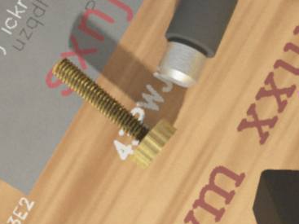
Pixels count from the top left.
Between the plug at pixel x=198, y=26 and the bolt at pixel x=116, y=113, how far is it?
approx 4.1 centimetres
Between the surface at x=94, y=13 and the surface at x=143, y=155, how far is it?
approx 6.2 centimetres
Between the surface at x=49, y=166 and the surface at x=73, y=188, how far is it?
approx 1.3 centimetres
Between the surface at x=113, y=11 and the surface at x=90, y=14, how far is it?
approx 0.9 centimetres
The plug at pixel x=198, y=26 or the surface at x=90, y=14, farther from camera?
I'd go with the surface at x=90, y=14.
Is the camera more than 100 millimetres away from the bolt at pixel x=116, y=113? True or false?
True.
